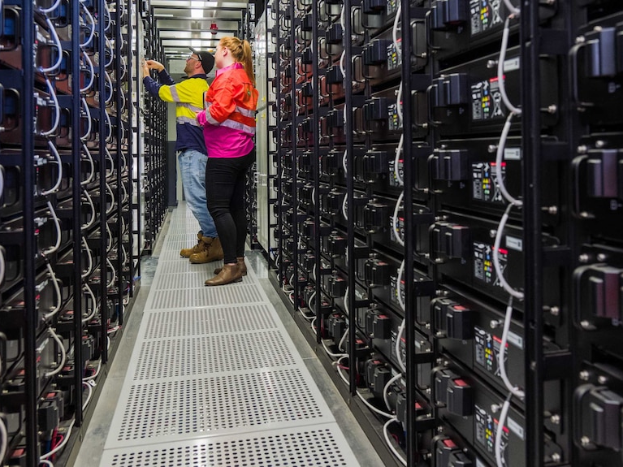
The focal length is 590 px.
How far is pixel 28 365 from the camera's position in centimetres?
180

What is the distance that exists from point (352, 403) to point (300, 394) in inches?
13.3

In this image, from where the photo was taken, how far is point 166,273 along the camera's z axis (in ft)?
19.4

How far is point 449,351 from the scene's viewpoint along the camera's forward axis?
197 cm

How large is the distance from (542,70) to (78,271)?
2.03m

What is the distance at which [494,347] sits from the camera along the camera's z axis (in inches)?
64.7

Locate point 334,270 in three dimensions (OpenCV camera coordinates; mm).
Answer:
(137, 220, 3535)

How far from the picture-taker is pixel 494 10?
1559mm

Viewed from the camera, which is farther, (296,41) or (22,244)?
(296,41)

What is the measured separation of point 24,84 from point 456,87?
4.13 feet

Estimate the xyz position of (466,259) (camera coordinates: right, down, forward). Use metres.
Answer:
(0.47, 0.08, 1.77)

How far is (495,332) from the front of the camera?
1.64 metres

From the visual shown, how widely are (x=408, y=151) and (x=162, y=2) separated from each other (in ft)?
24.2

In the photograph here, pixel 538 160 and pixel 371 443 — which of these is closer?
pixel 538 160

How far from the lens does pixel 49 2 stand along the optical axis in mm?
2315

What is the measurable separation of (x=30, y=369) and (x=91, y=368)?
1.33m

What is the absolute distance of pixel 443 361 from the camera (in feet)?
6.54

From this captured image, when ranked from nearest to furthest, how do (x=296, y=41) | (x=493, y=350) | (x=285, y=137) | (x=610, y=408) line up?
1. (x=610, y=408)
2. (x=493, y=350)
3. (x=296, y=41)
4. (x=285, y=137)

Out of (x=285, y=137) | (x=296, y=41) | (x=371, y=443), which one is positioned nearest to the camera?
(x=371, y=443)

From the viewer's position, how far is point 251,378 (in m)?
3.16

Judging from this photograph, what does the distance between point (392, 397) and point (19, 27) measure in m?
1.91

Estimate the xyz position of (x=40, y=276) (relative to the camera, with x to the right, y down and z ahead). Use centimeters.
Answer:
(-111, 18, 242)

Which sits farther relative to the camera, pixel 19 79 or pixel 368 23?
pixel 368 23
